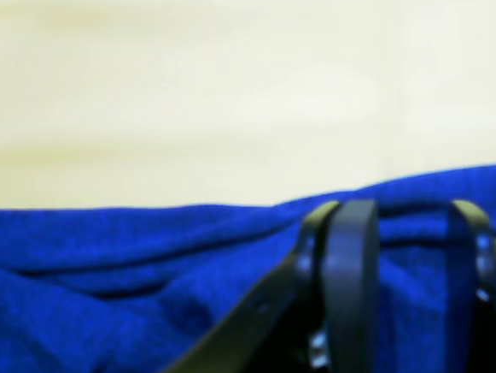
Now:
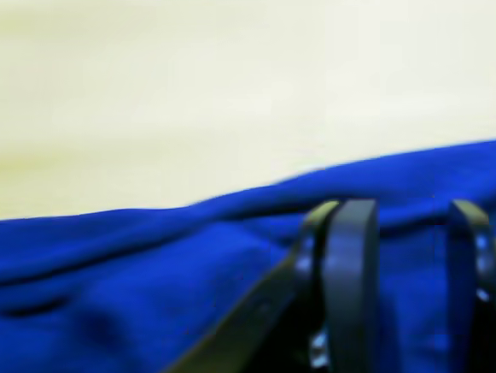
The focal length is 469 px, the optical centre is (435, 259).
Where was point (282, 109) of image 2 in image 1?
[364, 116]
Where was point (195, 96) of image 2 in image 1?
[282, 98]
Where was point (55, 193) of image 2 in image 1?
[144, 183]
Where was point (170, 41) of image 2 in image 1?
[260, 45]
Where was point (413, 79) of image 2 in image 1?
[493, 95]
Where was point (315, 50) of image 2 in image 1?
[399, 61]
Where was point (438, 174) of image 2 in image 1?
out of view
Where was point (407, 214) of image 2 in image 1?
hidden
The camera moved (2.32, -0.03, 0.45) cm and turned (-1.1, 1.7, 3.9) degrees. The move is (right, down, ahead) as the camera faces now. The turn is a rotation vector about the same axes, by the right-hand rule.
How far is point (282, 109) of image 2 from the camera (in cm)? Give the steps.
In image 1: (364, 116)
Lens distortion: small
Without the rotation = (364, 116) rotated by (1.1, -1.7, -3.9) degrees = (339, 111)
Parallax in x = 339 - 282 = 57 px
Pixels from centre = 339 - 435 = -96 px
Depth = (focal length × move right - pixels from centre × move ahead) / parallax = (469 × 2.32 - (-96) × 0.45) / 57 = (1088.08 - (-43.2)) / 57 = 1131.28 / 57 = 19.8 cm
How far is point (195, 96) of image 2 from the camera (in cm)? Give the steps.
In image 1: (282, 98)
Lens distortion: small
Without the rotation = (282, 98) rotated by (1.1, -1.7, -3.9) degrees = (254, 98)
Parallax in x = 254 - 195 = 59 px
Pixels from centre = 254 - 435 = -181 px
Depth = (focal length × move right - pixels from centre × move ahead) / parallax = (469 × 2.32 - (-181) × 0.45) / 59 = (1088.08 - (-81.45)) / 59 = 1169.53 / 59 = 19.8 cm
